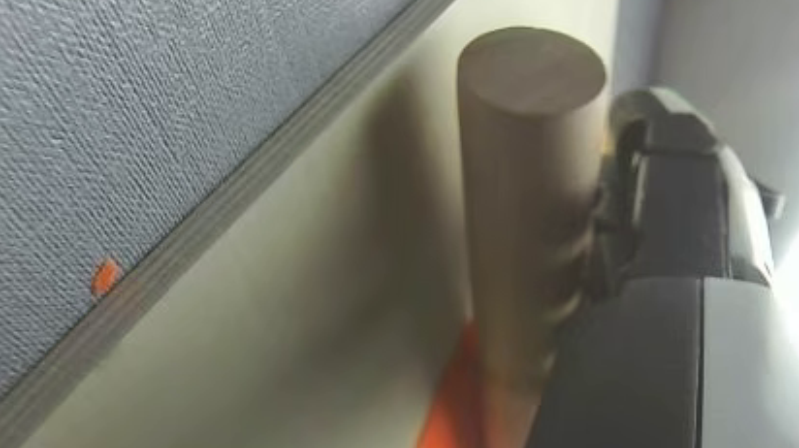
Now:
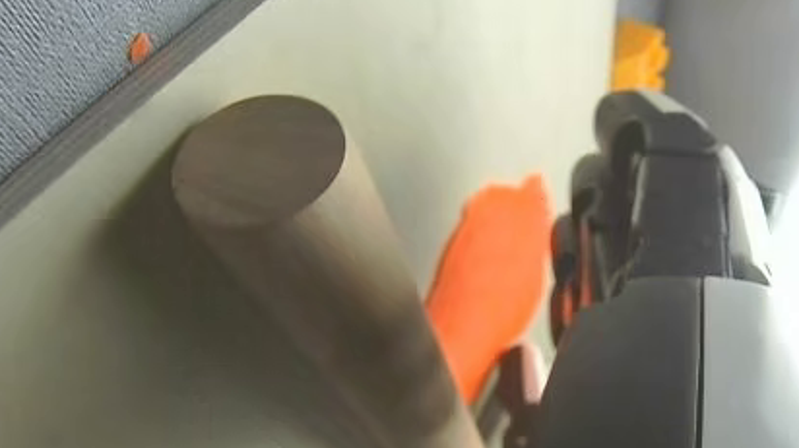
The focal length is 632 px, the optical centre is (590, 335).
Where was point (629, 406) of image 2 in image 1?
on the gripper
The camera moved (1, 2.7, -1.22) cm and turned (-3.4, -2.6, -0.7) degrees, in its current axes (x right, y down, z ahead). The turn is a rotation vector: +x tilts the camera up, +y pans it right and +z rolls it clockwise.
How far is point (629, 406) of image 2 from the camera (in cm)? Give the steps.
In image 1: it moves with the camera, so can't triangulate
Depth by eye: about 6.4 cm
